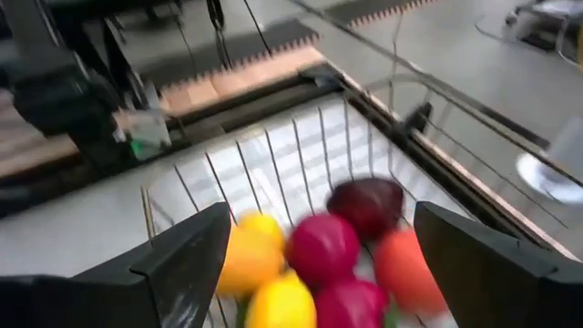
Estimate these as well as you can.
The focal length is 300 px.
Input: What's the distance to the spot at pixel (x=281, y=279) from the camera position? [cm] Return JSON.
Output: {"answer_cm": 22.7}
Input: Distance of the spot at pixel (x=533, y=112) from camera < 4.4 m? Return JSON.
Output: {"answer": true}
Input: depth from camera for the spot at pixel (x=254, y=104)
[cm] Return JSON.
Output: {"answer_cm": 55.2}
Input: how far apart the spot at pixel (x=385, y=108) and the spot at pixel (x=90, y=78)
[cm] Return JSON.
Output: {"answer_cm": 40.3}
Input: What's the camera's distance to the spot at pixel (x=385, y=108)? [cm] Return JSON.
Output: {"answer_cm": 47.7}
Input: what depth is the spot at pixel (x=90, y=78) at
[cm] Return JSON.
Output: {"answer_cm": 32.0}
